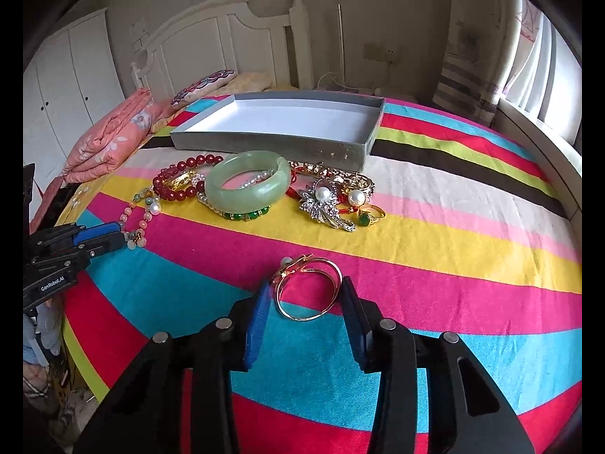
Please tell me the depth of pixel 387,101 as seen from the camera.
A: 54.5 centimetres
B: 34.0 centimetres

B

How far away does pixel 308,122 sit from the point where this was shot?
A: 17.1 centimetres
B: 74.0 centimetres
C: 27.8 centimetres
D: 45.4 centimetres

C

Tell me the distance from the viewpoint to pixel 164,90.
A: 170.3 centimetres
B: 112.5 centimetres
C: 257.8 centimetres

B

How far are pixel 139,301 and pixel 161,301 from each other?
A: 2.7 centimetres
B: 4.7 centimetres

A

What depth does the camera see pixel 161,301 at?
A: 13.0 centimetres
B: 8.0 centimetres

A

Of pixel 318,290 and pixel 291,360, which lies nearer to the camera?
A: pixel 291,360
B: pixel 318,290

A

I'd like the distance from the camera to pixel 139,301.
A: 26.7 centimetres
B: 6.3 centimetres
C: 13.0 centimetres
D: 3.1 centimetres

C

